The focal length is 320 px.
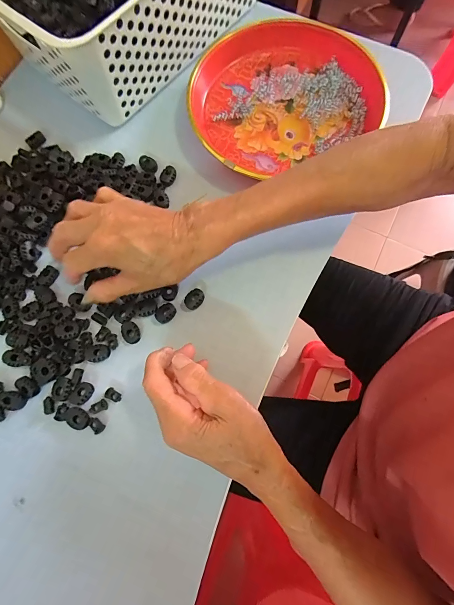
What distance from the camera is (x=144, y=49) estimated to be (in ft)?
1.085

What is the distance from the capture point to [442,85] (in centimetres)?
130.2

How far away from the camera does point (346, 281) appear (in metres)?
0.510

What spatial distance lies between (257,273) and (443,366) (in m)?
0.191

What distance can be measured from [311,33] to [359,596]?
0.567m

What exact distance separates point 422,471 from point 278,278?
0.214 meters

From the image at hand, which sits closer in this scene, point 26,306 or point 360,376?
point 26,306

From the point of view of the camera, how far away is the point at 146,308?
318mm

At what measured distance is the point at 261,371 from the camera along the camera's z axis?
308 millimetres

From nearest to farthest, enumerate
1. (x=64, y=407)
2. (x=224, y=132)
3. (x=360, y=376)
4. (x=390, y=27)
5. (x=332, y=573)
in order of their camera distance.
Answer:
(x=332, y=573), (x=64, y=407), (x=224, y=132), (x=360, y=376), (x=390, y=27)

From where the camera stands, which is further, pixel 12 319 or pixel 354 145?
pixel 12 319

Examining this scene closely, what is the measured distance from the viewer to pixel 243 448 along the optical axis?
23.0cm

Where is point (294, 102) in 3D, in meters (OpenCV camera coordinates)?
(0.081, -0.239, 0.383)

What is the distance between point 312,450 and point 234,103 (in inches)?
18.75

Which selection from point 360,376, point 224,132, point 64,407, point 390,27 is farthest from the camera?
point 390,27

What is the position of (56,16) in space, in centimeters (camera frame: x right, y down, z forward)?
(-16.7, -28.0, 31.4)

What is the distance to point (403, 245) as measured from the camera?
1091mm

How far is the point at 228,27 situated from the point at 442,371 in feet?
1.549

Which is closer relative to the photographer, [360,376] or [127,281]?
[127,281]

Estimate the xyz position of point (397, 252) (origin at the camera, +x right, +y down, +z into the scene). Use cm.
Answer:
(59.1, -17.4, 110.7)

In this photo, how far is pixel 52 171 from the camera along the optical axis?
354 mm

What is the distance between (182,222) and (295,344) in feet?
2.694

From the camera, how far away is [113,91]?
33.9 cm
